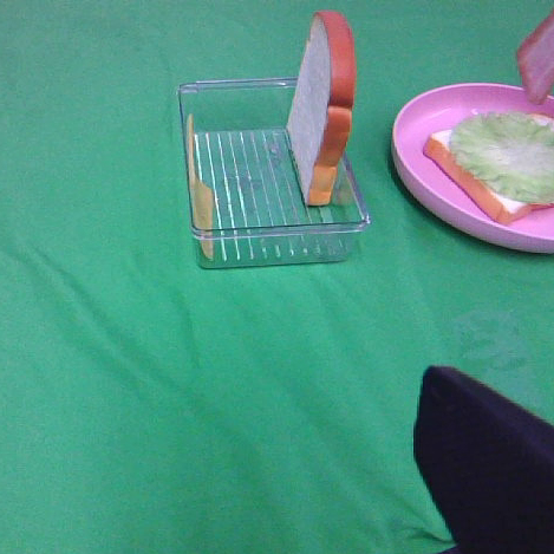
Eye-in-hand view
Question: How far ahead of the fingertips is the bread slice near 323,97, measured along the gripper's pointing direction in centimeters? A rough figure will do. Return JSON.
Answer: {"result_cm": 36}

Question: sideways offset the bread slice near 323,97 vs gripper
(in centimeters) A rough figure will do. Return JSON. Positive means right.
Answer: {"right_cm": 10}

